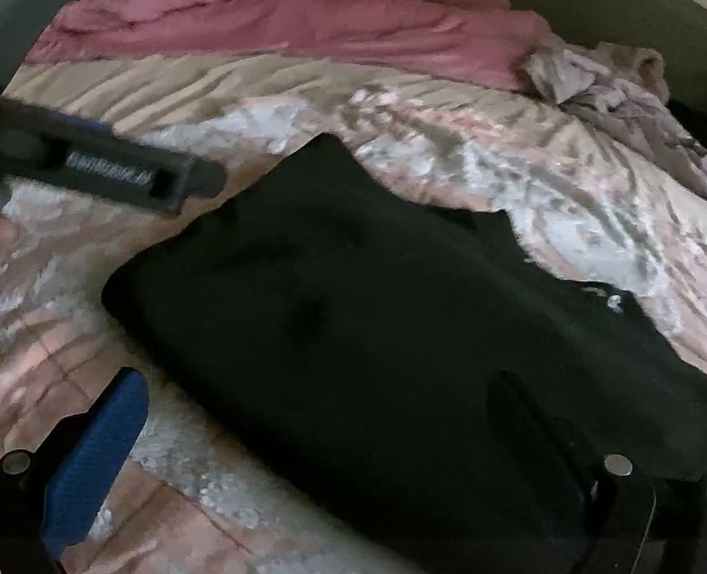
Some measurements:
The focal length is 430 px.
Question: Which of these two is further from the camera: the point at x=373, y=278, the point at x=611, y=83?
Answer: point at x=611, y=83

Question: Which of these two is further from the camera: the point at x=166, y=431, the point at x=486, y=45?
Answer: point at x=486, y=45

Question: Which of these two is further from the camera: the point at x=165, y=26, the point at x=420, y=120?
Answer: point at x=165, y=26

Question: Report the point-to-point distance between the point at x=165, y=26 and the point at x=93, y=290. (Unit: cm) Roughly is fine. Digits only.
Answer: 66

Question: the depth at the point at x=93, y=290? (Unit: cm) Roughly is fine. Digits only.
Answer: 21

